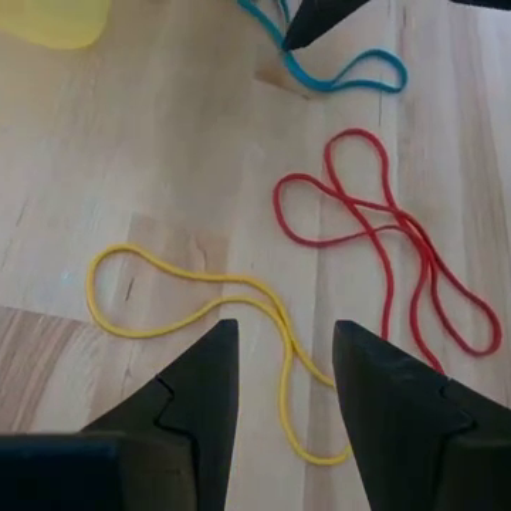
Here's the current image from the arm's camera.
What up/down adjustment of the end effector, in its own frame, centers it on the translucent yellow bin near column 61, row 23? 3.4 in up.
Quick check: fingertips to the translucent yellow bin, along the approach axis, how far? Approx. 5.4 in.
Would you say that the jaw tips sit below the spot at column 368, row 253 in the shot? Yes.
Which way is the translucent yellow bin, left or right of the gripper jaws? Left.
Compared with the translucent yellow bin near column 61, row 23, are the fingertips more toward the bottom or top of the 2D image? Bottom.
